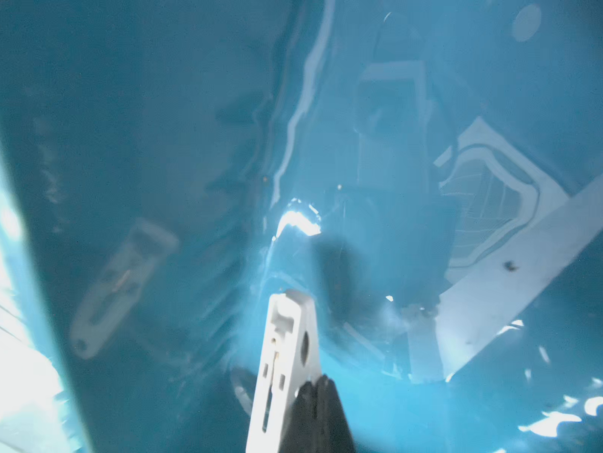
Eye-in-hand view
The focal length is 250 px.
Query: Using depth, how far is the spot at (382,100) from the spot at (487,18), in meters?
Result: 0.028m.
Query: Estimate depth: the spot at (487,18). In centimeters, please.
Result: 6.0cm.
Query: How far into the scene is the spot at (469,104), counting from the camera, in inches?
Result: 2.6in.
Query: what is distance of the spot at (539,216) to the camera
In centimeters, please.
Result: 7.3cm.
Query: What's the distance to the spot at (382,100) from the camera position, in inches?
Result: 2.9in.
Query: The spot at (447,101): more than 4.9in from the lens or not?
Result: Nope.
